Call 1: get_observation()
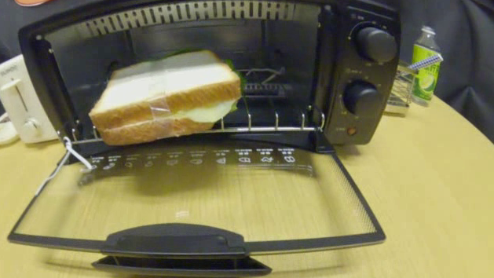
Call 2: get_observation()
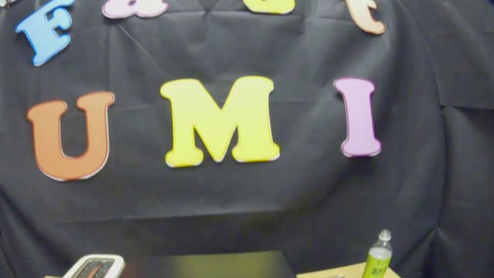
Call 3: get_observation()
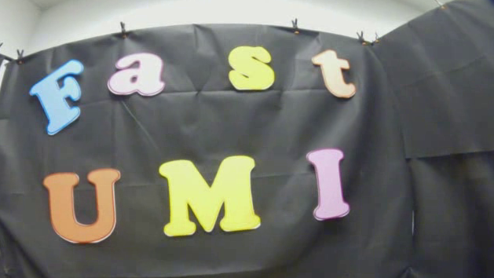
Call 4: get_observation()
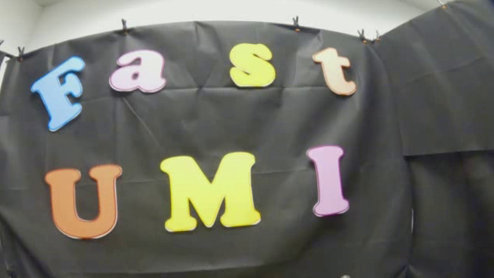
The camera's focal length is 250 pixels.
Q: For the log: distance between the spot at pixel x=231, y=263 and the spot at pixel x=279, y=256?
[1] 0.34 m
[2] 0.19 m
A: 2
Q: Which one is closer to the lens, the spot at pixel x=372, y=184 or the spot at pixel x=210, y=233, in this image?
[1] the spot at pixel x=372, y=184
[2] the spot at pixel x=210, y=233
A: 2
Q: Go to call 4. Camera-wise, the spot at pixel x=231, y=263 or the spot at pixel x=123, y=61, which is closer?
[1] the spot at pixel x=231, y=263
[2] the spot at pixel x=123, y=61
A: 1
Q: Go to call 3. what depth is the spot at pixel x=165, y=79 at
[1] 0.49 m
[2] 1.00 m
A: 2
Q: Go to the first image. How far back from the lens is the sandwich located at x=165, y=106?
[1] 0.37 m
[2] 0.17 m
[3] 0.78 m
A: 2
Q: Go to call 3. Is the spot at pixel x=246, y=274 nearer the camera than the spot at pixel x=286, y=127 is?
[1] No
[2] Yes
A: 2
